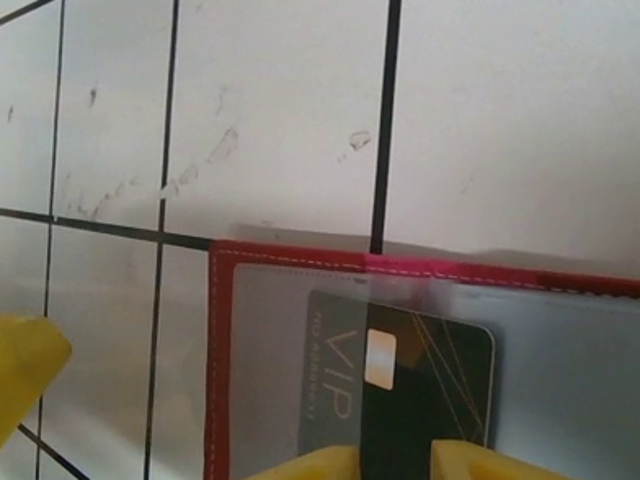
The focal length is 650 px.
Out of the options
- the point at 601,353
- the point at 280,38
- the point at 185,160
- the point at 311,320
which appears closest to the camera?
the point at 601,353

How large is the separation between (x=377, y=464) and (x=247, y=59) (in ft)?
0.382

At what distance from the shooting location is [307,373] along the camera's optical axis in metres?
0.153

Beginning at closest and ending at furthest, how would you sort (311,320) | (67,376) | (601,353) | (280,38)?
(601,353), (311,320), (280,38), (67,376)

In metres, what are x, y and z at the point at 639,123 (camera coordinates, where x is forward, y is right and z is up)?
(0.102, 0.053, 0.019)

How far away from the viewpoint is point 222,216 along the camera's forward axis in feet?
0.637

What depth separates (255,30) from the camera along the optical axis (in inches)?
7.26

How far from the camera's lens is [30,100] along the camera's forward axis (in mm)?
319

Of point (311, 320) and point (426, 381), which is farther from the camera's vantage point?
point (311, 320)

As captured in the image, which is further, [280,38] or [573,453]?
[280,38]

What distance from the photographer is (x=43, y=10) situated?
1.021 feet

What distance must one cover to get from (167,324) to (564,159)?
14.6 cm

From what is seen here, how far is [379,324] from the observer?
0.136 metres

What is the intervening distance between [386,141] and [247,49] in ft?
0.208

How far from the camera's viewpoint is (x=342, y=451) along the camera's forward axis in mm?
87

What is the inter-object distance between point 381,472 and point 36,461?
226 millimetres

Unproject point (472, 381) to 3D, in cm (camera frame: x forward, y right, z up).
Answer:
(11.9, 2.9, -2.7)

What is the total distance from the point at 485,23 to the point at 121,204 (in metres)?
0.162

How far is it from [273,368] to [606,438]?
84 mm

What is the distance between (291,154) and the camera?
17.0 centimetres

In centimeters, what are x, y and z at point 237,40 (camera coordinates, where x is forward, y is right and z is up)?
(19.1, -2.4, 5.8)

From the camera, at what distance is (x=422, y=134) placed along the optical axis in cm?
13.7

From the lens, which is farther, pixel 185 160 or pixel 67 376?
pixel 67 376
